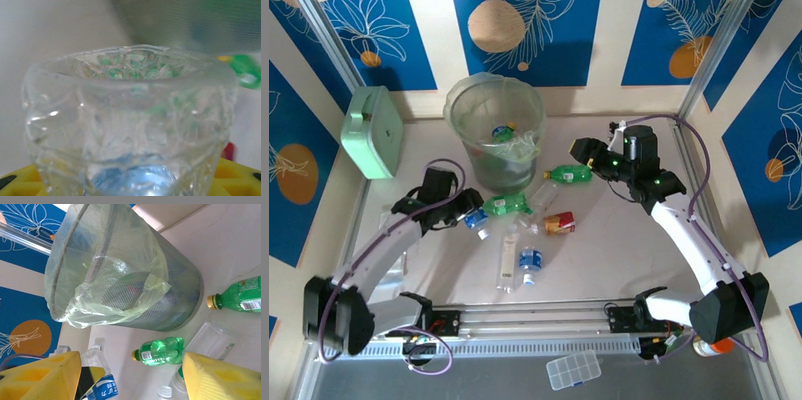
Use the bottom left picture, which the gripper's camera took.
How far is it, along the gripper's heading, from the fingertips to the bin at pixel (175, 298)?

Approx. 22.4 centimeters

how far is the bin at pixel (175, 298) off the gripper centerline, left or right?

8.9 centimeters right

